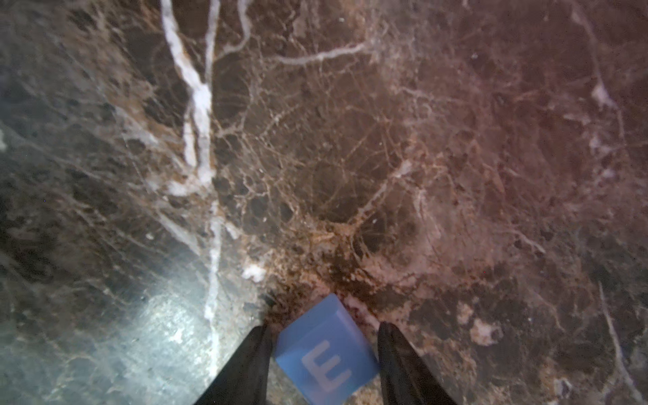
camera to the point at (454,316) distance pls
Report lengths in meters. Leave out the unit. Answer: 0.105
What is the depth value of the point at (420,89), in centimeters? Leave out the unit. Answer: 9.2
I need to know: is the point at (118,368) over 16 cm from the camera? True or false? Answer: false
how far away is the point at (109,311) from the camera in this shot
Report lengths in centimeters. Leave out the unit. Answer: 9.1
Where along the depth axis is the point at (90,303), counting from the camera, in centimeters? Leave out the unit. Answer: 9.0
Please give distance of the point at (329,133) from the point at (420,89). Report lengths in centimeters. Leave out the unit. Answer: 4.0
